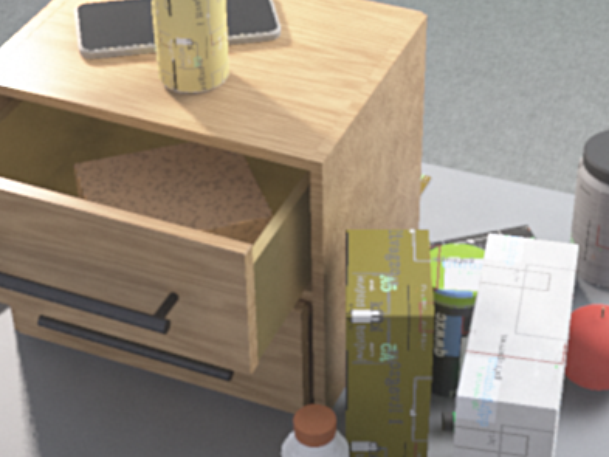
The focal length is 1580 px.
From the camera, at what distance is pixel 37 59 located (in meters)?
1.220

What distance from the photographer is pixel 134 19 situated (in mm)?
1249

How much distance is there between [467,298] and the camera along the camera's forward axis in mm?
1217

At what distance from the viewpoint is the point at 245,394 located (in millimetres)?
1274

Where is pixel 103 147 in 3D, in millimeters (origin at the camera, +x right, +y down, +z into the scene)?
(-169, -68, 1335)

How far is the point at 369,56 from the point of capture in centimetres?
121.7

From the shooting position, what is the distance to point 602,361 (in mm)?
1252

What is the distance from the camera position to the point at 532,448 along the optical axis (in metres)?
1.000

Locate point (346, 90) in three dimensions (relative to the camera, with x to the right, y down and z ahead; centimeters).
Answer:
(3.1, -10.3, 118.1)

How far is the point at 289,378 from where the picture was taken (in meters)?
1.242
